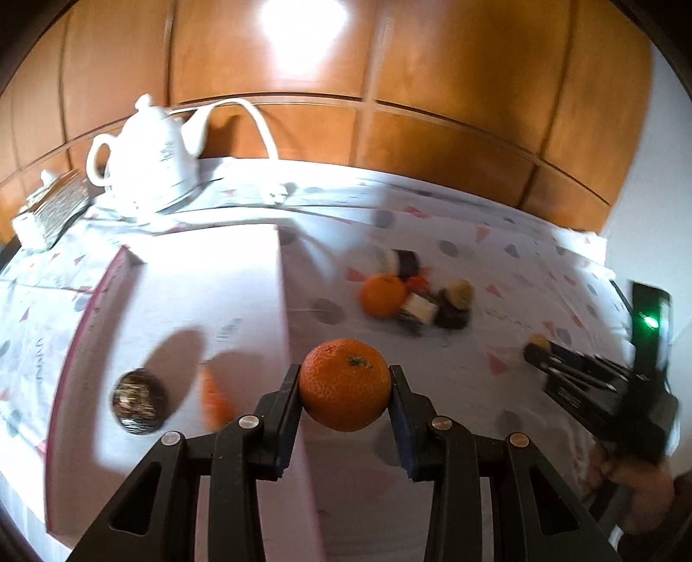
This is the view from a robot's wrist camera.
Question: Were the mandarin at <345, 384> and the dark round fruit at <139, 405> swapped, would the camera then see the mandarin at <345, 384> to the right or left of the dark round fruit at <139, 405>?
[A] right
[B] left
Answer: B

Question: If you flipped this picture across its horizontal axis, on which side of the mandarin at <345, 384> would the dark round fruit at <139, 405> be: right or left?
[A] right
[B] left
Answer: B

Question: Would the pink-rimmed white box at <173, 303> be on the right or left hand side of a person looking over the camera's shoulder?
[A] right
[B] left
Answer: B

